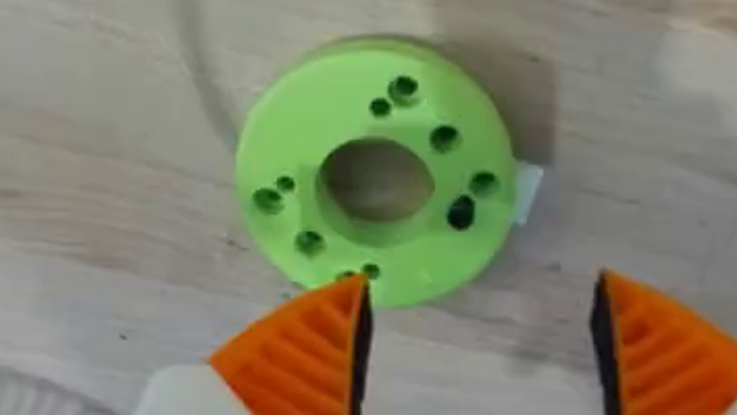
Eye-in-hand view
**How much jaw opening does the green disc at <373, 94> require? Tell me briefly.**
To grasp the green disc at <373, 94>, the gripper must open about 8.7 centimeters.

